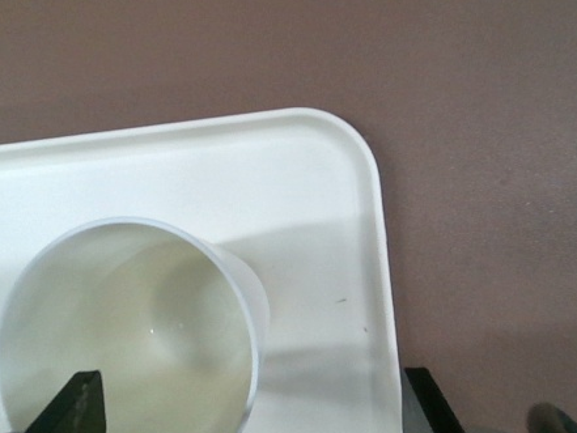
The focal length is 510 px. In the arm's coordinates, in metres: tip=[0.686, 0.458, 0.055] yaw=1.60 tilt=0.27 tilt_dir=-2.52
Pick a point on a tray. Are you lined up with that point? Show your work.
Tray: pixel (278, 185)
Going straight down, the gripper lands at: (254, 374)
Gap right in the image: about 0.002 m
Gap up in the image: about 0.068 m
Image right, in the arm's axes = (cos(yaw), sin(yaw)) = (cos(1.60), sin(1.60)) = (-0.029, 1.000)
Image up, in the arm's axes = (-sin(yaw), cos(yaw)) = (-1.000, -0.029)
Move = gap right * image right + gap up * image up = 0.002 * (-0.029, 1.000) + 0.068 * (-1.000, -0.029) = (-0.068, 0.000) m
New position = tip + move = (0.686, 0.458) + (-0.068, 0.000) = (0.618, 0.458) m
Distance to move = sqrt((-0.068)^2 + 0.000^2) = 0.068 m
Lined up (within 0.02 m)? 0.068 >= 0.02, so no
